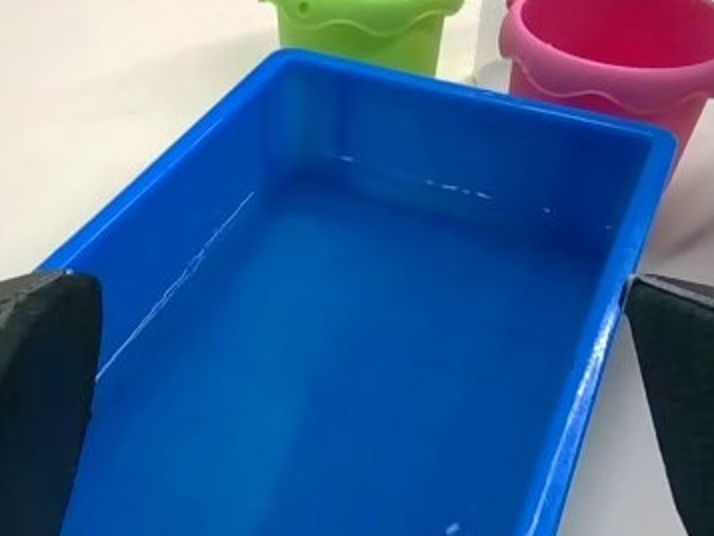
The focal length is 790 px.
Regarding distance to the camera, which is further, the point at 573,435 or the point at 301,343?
the point at 301,343

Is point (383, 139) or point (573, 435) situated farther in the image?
point (383, 139)

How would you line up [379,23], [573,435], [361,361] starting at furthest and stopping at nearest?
[379,23] > [361,361] > [573,435]

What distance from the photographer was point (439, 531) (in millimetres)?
236

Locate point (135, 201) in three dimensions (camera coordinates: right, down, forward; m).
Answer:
(-0.083, -0.025, 0.287)

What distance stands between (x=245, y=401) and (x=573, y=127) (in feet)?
0.594

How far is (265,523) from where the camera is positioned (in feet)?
0.785

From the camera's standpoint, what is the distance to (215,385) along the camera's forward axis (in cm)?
28.5

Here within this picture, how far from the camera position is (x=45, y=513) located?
0.076 meters

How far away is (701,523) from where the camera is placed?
81 millimetres

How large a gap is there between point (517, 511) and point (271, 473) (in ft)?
0.267

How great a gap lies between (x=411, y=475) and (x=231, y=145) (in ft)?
0.560

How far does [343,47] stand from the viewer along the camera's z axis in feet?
1.315

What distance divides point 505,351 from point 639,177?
99 mm

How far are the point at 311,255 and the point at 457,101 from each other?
0.094 meters

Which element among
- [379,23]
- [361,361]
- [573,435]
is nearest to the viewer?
[573,435]

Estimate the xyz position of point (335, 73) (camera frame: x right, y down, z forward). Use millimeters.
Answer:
(-11, -90, 365)

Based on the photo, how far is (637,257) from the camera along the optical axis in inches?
10.30

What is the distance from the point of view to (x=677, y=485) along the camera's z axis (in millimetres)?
87

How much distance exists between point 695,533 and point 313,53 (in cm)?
32.5

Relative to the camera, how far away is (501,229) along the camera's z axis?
1.192 feet

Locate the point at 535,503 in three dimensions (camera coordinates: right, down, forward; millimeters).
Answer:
(45, 59, 191)
